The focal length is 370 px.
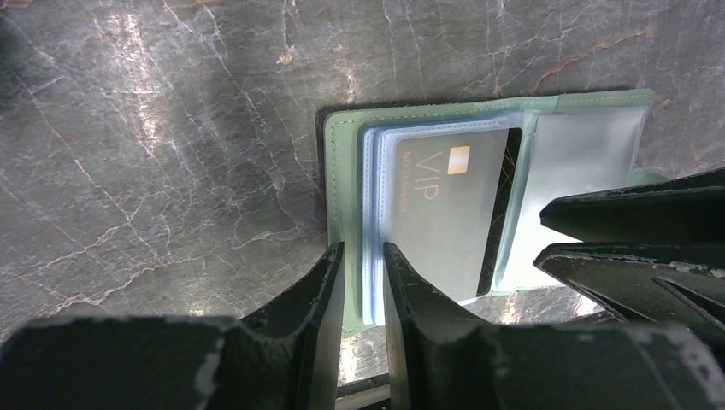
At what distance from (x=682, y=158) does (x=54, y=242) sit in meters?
0.298

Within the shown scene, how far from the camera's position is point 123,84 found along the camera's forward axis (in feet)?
0.347

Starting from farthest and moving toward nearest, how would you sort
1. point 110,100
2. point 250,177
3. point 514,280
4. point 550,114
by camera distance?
point 514,280, point 550,114, point 250,177, point 110,100

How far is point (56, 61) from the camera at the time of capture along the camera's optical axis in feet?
0.323

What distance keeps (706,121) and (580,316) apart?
0.135 m

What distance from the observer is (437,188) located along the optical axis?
0.499 ft

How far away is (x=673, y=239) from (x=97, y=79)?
19.8 cm

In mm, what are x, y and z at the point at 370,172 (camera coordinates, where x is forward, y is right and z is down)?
(140, 1, -13)

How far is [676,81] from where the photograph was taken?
182 mm

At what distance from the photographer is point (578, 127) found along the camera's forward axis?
16.4 centimetres

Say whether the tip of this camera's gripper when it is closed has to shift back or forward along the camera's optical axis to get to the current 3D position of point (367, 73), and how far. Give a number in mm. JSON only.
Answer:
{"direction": "back", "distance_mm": 21}

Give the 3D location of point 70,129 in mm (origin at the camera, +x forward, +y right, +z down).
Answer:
(106, -86, -22)

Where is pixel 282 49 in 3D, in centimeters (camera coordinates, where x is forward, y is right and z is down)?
(11.6, -2.7, -5.0)

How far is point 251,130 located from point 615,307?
14.4 centimetres

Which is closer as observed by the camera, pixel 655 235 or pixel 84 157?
pixel 84 157

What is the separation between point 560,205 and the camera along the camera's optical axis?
0.147m

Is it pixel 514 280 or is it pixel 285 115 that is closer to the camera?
pixel 285 115

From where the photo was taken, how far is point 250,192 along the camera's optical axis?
132 mm

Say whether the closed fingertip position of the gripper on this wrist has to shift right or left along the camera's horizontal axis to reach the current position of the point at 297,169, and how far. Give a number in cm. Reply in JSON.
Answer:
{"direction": "left", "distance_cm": 2.4}

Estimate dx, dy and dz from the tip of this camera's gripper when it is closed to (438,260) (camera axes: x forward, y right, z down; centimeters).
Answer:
(1.9, 3.4, 0.6)

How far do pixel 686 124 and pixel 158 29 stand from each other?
9.81 inches

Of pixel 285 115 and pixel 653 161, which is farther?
pixel 653 161

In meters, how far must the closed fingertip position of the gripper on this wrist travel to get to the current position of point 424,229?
0.029

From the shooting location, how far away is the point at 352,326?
17.2 centimetres

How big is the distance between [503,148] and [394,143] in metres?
0.050

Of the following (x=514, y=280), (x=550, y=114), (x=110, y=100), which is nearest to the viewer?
(x=110, y=100)

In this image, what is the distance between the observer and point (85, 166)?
0.364 ft
